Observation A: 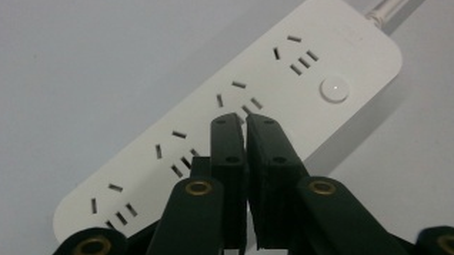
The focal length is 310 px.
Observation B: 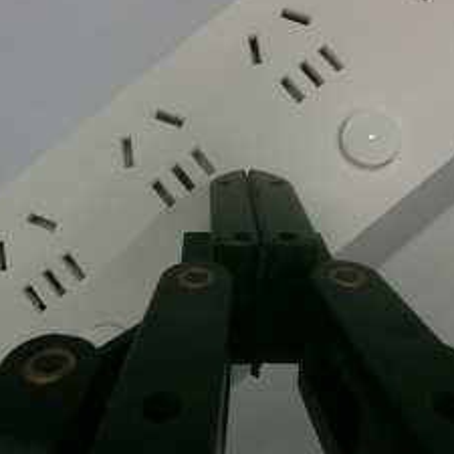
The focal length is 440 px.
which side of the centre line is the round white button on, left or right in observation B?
right
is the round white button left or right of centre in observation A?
right
